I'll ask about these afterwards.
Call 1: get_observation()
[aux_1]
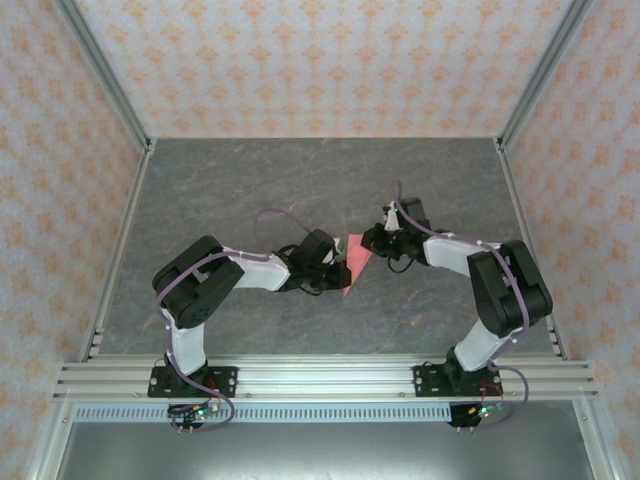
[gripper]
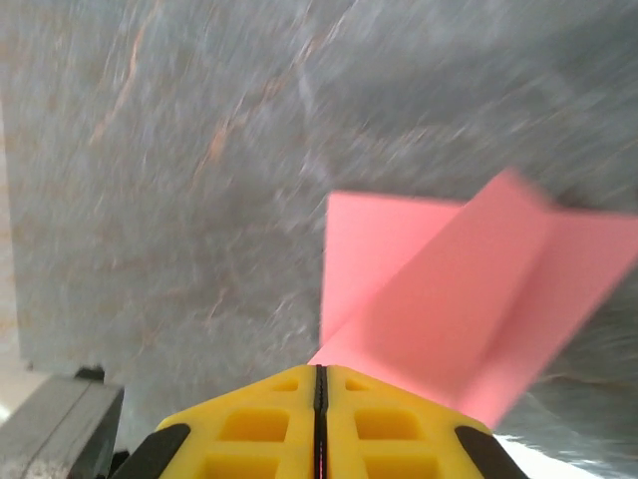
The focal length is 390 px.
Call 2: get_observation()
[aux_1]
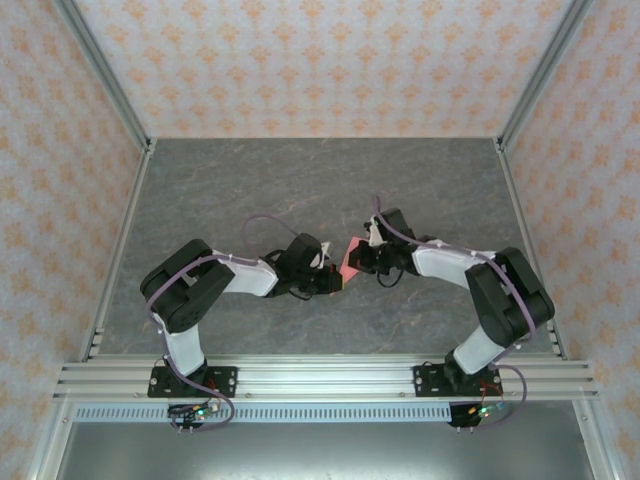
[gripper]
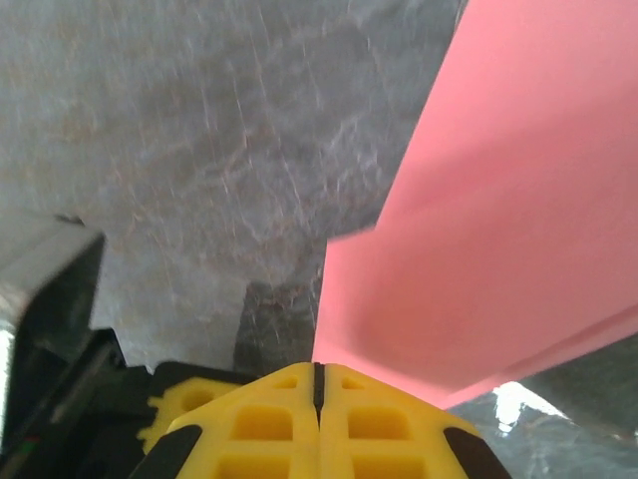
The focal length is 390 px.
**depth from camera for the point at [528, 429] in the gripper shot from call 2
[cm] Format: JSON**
{"result_cm": 9.7}

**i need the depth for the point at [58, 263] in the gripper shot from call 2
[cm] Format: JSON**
{"result_cm": 8.9}

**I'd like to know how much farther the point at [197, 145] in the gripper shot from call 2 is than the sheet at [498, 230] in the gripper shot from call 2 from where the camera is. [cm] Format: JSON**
{"result_cm": 7.4}

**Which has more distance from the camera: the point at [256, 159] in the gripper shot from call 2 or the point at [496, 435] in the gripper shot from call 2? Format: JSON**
{"result": "point at [256, 159] in the gripper shot from call 2"}

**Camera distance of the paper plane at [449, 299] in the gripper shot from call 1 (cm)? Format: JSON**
{"result_cm": 11.3}

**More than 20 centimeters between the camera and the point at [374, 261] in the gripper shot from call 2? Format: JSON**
{"result": false}

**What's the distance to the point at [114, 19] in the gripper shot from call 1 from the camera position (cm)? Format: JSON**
{"result_cm": 26.3}

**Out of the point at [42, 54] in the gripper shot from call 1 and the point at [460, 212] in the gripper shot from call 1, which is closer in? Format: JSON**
{"result": "point at [460, 212] in the gripper shot from call 1"}

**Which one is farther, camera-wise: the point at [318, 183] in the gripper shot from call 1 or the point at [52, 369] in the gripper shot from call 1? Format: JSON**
{"result": "point at [52, 369] in the gripper shot from call 1"}

